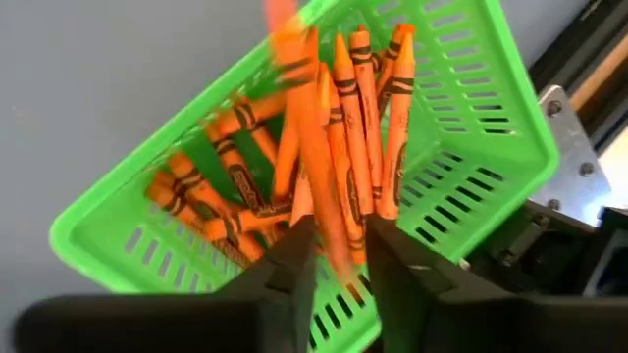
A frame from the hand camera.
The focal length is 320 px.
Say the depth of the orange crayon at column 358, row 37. Approximately 4.9 in
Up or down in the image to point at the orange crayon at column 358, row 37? Up
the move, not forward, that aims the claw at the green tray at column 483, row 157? 2.9 in to the right / 0.3 in up
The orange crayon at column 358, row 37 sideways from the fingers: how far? 0.3 in to the right
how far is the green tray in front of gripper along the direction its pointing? Approximately 2.1 in
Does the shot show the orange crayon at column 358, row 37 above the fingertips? Yes
